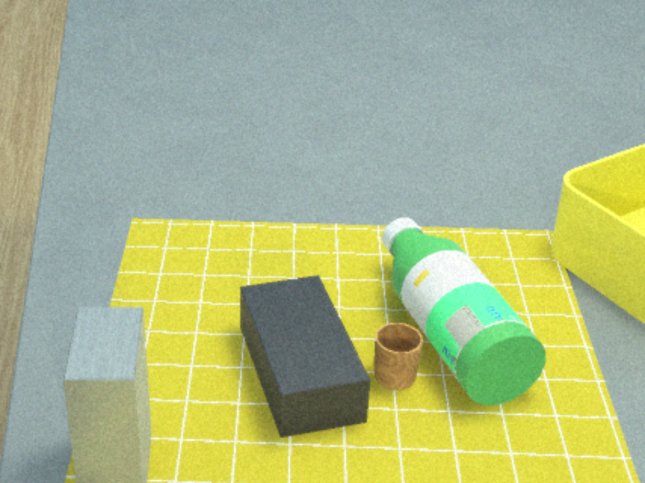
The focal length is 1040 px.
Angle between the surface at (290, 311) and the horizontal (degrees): 0°
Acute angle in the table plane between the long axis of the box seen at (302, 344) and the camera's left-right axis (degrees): 73°
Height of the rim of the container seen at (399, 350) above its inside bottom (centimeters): 3 cm
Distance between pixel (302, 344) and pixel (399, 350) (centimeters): 8 cm
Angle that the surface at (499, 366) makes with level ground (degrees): 90°
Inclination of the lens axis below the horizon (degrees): 35°
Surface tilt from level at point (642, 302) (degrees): 90°
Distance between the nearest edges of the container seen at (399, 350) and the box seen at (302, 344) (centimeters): 2 cm
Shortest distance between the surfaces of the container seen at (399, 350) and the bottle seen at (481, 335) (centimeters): 1 cm
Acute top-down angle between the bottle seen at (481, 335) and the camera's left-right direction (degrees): 69°
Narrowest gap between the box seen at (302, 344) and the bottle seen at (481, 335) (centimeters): 6 cm
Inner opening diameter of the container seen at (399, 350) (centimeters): 3 cm
